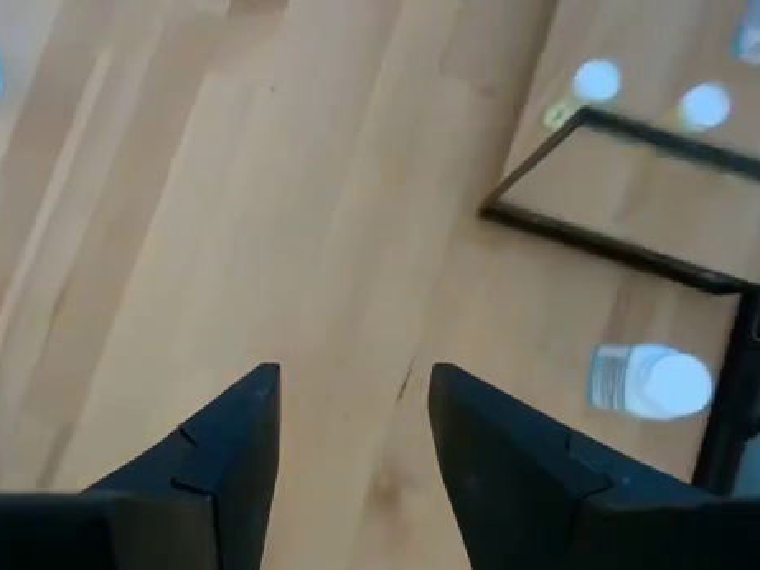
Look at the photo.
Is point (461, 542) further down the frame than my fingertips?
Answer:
yes
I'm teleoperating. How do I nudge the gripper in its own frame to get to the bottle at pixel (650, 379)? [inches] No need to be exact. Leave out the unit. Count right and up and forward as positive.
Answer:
[+8, -4, +8]
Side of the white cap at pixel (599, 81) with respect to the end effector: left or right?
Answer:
right
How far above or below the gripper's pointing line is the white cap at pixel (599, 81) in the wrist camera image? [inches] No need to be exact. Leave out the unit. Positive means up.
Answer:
+3
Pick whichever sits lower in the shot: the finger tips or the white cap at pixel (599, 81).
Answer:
the finger tips
